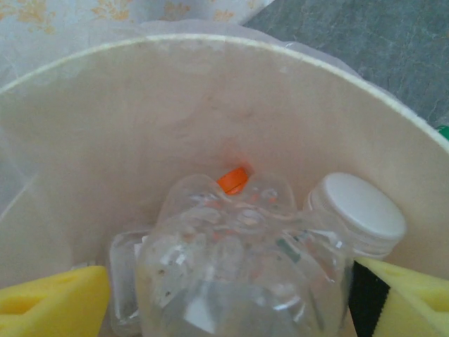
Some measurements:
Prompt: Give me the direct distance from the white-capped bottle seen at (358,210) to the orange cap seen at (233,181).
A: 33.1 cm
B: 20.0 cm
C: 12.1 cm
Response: C

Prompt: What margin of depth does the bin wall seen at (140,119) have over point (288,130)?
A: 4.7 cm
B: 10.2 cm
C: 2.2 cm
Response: C

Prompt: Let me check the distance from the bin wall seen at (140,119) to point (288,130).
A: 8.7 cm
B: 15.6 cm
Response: A

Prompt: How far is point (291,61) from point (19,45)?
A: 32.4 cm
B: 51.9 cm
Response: A

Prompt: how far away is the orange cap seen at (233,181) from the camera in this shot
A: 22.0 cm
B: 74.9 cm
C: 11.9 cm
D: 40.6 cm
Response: A

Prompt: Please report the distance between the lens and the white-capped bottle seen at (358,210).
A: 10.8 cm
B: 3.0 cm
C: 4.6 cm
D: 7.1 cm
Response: A

